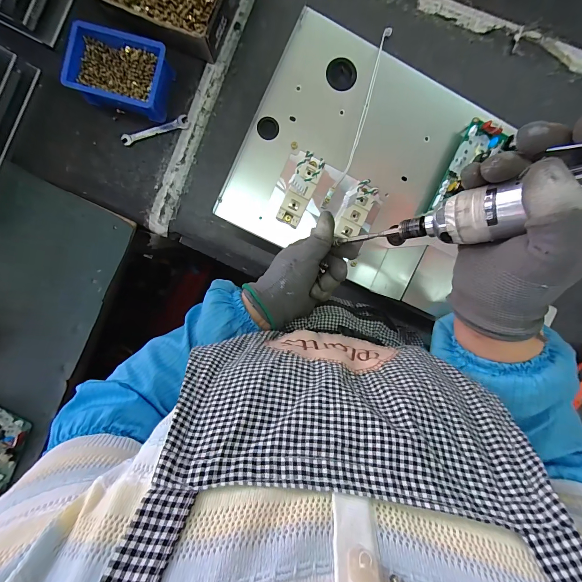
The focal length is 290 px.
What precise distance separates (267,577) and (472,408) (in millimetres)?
166

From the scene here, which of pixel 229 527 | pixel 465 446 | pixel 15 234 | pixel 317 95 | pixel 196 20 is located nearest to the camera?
pixel 229 527

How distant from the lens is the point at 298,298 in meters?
0.340

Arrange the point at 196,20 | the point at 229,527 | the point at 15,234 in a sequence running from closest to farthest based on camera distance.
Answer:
the point at 229,527 < the point at 196,20 < the point at 15,234

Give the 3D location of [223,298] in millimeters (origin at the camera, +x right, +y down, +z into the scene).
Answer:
(-73, 8, 321)

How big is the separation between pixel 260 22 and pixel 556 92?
1.665 ft

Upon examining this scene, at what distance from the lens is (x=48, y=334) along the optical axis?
53.9cm

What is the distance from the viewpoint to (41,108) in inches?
20.79

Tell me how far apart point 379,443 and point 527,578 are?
0.083 metres

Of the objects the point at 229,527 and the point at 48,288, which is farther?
the point at 48,288

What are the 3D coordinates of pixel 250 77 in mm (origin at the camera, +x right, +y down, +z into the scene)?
(-69, -368, 507)

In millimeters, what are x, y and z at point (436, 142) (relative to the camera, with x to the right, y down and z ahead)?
(214, -219, 433)

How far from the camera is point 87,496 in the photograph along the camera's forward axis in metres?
0.167

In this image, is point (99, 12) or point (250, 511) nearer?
point (250, 511)

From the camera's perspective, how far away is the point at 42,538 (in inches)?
5.62

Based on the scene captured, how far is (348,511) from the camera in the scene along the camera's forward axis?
0.487 ft

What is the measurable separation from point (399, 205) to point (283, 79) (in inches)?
9.51

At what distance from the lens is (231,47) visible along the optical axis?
50.1cm

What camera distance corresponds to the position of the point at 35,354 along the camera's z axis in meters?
0.547

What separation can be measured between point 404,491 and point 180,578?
0.371 feet

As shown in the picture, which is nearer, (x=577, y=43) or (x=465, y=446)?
(x=465, y=446)

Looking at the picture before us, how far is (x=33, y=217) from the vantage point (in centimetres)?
52.6

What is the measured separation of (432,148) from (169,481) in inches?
19.62
